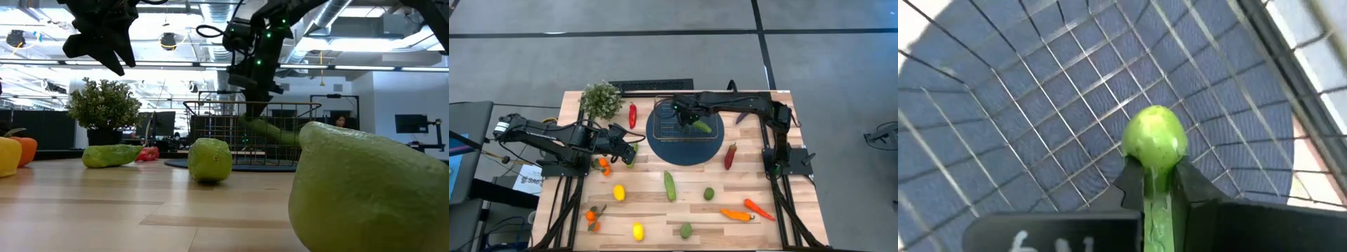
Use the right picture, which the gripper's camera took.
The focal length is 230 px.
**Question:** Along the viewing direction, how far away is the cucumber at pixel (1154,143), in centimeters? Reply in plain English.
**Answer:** Relative to the camera, the cucumber at pixel (1154,143) sits at a depth of 9.5 cm.

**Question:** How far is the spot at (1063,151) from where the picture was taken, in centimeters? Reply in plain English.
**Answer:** Looking through the camera, the spot at (1063,151) is about 20.8 cm away.

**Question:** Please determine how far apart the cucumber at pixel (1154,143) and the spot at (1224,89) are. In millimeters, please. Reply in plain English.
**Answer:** The estimated distance from the spot at (1224,89) to the cucumber at pixel (1154,143) is 166 mm.

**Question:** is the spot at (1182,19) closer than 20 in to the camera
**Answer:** yes

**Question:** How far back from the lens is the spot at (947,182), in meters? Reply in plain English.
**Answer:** The depth of the spot at (947,182) is 0.194 m.

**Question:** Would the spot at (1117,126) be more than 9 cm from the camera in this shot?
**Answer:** yes

